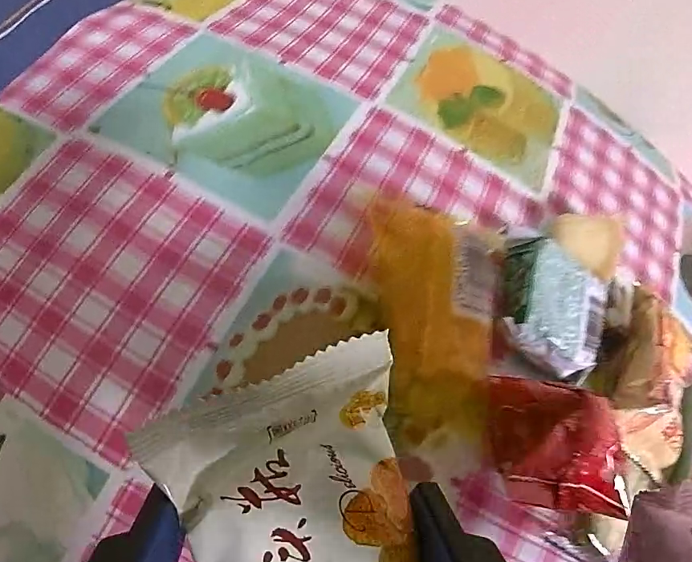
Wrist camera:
[request] Please report the distance between the lens and the pink-checked tablecloth at 70,264. Use cm. Format: JSON
[reply] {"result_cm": 18.6}
[request] Estimate, in the real 3D scene, the distance from the pink-checked tablecloth at 70,264 to the white packet at 307,522. Use cm. Format: JSON
[reply] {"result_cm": 15.4}
[request] The white packet at 307,522 and point 458,360: which of them is farther from the lens? Format: JSON
[reply] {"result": "point 458,360"}
[request] How long would a straight line from point 501,2 to point 652,410 be in cm? Format: JSON
[reply] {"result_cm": 32.9}
